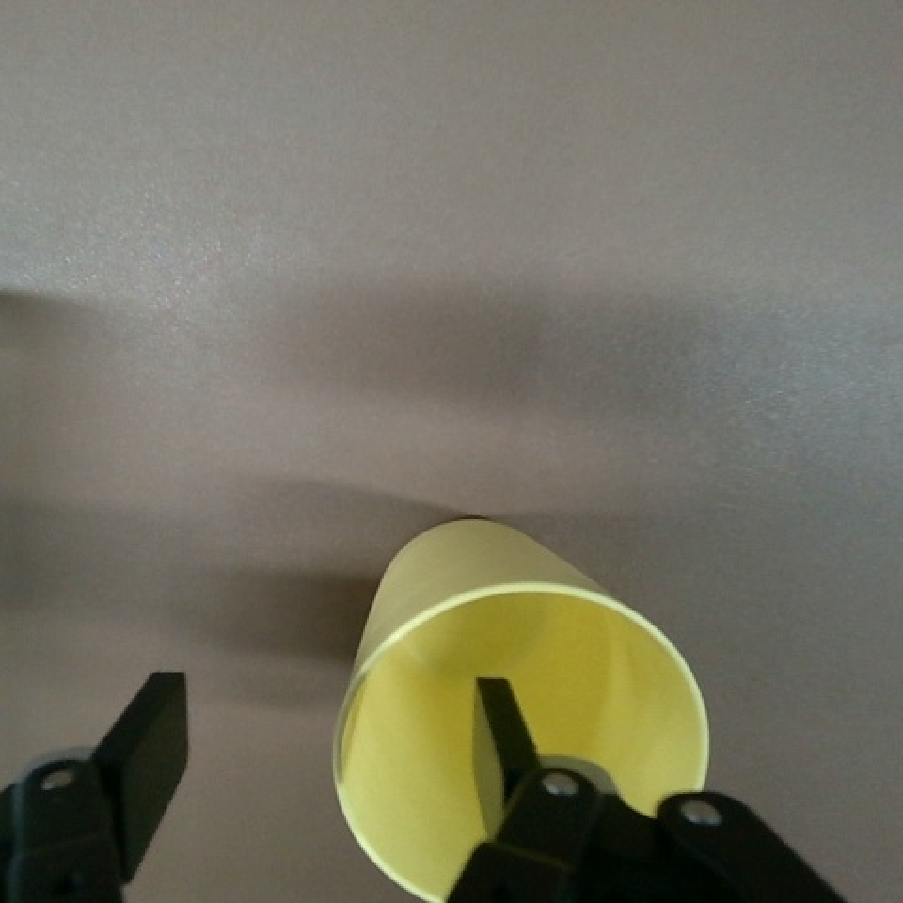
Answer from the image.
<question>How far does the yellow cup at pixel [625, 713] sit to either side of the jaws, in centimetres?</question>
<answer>It comes to 7 cm right.</answer>
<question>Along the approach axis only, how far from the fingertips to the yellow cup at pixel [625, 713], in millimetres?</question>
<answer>15 mm forward.</answer>
